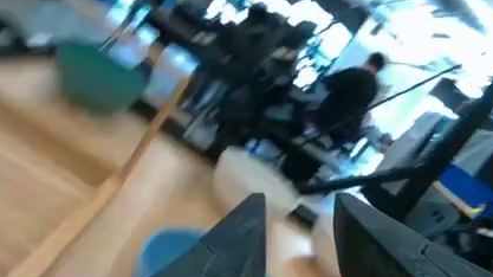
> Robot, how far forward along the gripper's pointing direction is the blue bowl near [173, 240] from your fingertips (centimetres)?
20
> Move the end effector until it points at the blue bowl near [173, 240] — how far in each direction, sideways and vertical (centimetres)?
left: 10, down: 14
